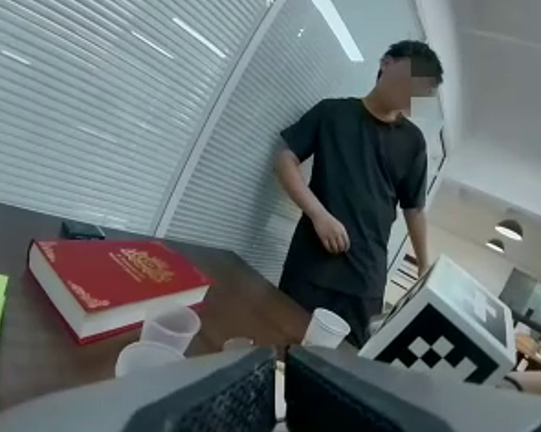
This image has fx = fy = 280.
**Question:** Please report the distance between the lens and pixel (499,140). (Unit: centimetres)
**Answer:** 270.8 centimetres

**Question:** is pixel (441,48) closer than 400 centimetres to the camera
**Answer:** yep

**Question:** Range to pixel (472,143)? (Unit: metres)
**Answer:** 2.894 metres

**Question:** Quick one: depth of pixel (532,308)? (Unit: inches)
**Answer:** 120.0 inches

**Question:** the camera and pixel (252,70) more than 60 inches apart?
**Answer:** nope

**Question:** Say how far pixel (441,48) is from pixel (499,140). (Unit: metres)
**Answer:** 1.875 metres

